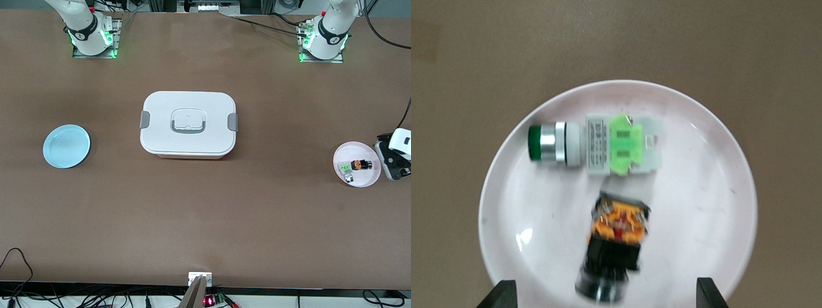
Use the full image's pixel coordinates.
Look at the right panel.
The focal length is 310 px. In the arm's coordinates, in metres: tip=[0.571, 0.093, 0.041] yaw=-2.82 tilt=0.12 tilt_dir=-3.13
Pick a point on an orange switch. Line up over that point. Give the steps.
Orange switch: pixel (613, 246)
Where the gripper would land: (606, 263)
Gap right in the picture ~ 0.005 m
Gap up in the picture ~ 0.011 m
Picture right, in the arm's axes = (cos(yaw), sin(yaw)) = (cos(-2.82), sin(-2.82)) = (-0.949, -0.316)
Picture up, in the arm's axes = (-sin(yaw), cos(yaw)) = (0.316, -0.949)
Move = gap right * picture right + gap up * picture up = 0.005 * (-0.949, -0.316) + 0.011 * (0.316, -0.949) = (-0.001, -0.012) m
Goal = tip + move = (0.571, 0.093) + (-0.001, -0.012) = (0.570, 0.081) m
Distance to move = sqrt((-0.001)**2 + (-0.012)**2) = 0.012 m
Lined up already (within 0.02 m)? 0.012 < 0.02, so yes
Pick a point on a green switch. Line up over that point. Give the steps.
Green switch: pixel (594, 143)
Where the gripper would land: (606, 263)
Gap right in the picture ~ -0.005 m
Gap up in the picture ~ 0.076 m
Picture right, in the arm's axes = (cos(yaw), sin(yaw)) = (cos(-2.82), sin(-2.82)) = (-0.949, -0.316)
Picture up, in the arm's axes = (-sin(yaw), cos(yaw)) = (0.316, -0.949)
Move = gap right * picture right + gap up * picture up = -0.005 * (-0.949, -0.316) + 0.076 * (0.316, -0.949) = (0.029, -0.071) m
Goal = tip + move = (0.571, 0.093) + (0.029, -0.071) = (0.600, 0.022) m
Distance to move = sqrt(0.029**2 + (-0.071)**2) = 0.077 m
Lined up already (within 0.02 m)? 0.077 >= 0.02, so no
